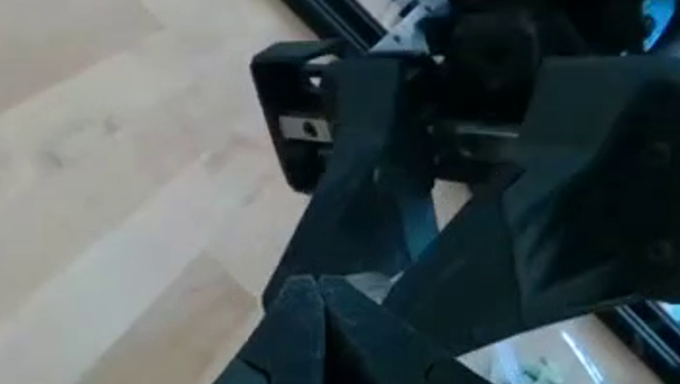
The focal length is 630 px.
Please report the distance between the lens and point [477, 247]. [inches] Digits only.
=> 5.1
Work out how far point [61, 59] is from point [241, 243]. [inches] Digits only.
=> 6.7
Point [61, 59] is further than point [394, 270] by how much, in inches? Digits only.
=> 8.7
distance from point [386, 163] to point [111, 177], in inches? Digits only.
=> 10.0
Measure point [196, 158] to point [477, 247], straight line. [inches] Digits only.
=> 12.7
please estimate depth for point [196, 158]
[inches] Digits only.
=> 16.7
